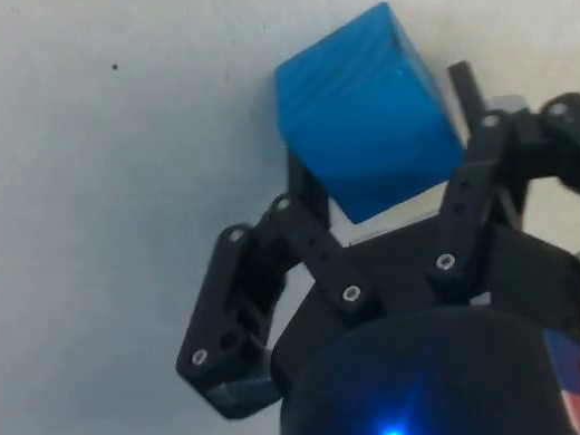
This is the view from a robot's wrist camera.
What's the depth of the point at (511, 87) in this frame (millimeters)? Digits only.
271

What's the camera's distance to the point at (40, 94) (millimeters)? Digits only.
272

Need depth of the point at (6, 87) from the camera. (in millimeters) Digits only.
270

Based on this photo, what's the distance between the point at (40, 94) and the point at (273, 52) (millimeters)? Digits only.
95

